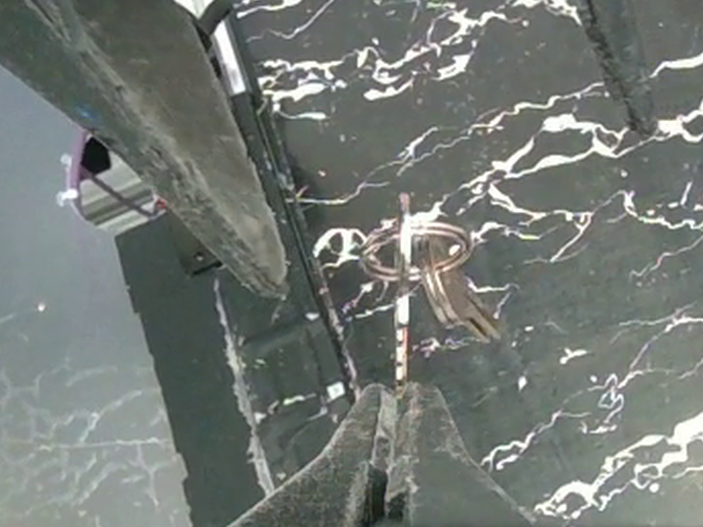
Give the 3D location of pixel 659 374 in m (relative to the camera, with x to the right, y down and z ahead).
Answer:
(0.182, 0.066, 0.507)

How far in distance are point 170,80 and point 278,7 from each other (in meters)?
0.543

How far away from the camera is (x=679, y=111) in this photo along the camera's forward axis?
1.853 feet

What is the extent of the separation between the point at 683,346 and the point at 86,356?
0.396 m

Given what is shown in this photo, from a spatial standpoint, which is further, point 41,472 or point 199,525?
point 41,472

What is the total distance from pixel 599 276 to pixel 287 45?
0.296 metres

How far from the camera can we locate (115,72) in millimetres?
153

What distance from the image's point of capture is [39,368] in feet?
2.081

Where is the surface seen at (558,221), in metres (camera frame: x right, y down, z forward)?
(0.134, -0.027, 0.561)

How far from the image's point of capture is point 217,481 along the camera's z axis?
56.4cm

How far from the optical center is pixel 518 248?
0.563 meters

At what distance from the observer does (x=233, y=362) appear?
1.941 ft

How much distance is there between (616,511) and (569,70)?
0.296 m

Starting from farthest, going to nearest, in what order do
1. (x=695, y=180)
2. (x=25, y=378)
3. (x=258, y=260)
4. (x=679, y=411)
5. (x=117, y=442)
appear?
(x=25, y=378)
(x=117, y=442)
(x=695, y=180)
(x=679, y=411)
(x=258, y=260)

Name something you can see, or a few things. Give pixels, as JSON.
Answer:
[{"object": "ring", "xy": [426, 246]}, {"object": "key", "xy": [401, 336]}]

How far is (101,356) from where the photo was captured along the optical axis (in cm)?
62.4

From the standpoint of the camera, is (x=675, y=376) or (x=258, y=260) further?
(x=675, y=376)

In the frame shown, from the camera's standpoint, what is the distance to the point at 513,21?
625 millimetres
